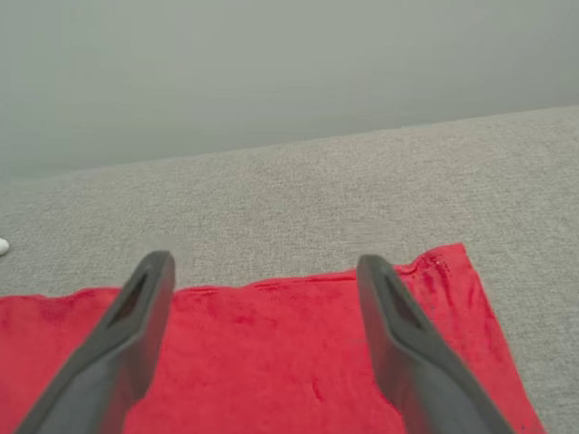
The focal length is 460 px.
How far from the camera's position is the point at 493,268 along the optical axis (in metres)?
0.226

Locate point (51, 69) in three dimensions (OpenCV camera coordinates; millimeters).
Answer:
(-255, -158, 475)

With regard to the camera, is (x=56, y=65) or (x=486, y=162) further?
(x=56, y=65)

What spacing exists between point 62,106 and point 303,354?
0.441m

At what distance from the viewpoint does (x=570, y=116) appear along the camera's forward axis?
355 mm

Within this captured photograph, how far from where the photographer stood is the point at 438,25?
0.429 meters

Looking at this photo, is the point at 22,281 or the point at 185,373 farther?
the point at 22,281

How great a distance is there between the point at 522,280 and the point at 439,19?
0.293 meters

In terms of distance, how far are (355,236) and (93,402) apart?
20.0cm

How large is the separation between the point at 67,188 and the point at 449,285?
28.8cm

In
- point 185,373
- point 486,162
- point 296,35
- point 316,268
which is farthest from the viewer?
point 296,35

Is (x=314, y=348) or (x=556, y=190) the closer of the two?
(x=314, y=348)

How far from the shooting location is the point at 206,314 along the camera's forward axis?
0.707ft

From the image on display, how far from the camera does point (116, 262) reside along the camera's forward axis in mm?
260

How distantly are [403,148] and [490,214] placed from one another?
0.098 meters

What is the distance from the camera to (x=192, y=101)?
0.489 metres

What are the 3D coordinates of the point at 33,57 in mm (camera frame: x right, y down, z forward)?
(-272, -170, 468)

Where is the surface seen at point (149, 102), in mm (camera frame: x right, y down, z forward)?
(-152, -124, 492)

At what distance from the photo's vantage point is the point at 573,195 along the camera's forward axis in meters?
0.267

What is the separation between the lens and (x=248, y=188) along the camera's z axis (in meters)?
0.314

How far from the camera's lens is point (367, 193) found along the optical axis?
0.290 m

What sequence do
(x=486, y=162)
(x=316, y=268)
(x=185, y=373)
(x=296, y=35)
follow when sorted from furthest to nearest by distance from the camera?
(x=296, y=35) > (x=486, y=162) > (x=316, y=268) > (x=185, y=373)

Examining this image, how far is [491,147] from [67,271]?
286 mm
